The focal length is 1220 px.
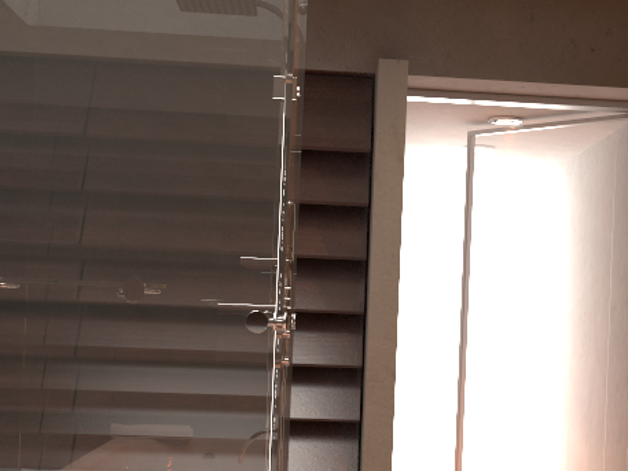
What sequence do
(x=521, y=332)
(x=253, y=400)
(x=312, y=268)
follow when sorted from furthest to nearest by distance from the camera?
(x=521, y=332), (x=312, y=268), (x=253, y=400)

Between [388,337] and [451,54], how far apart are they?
3.51ft

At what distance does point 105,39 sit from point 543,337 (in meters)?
2.99

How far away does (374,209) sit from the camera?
4.11 meters

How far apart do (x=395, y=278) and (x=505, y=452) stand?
136 centimetres

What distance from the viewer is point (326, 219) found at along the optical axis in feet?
14.3

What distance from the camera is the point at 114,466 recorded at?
235 cm

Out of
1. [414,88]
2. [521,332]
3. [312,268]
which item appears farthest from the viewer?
[521,332]

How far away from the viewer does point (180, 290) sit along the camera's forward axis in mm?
2373

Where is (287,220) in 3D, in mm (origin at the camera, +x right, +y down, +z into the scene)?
(-50, -29, 2427)

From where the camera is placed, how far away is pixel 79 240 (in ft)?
7.81

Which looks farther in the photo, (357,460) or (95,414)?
(357,460)

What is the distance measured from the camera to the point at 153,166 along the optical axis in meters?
2.39

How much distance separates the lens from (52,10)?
2.41m

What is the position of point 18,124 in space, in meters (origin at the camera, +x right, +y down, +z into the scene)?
(-0.55, -0.21, 2.40)

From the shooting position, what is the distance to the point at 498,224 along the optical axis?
5.21 m

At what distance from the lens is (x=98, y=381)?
7.75 ft

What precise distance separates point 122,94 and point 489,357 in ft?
10.2

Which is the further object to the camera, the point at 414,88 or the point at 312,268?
the point at 414,88

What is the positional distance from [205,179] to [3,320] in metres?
0.46

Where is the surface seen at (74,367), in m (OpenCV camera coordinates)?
(-0.45, 0.25, 2.36)

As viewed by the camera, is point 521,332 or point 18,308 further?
point 521,332

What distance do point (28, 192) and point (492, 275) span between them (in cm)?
312
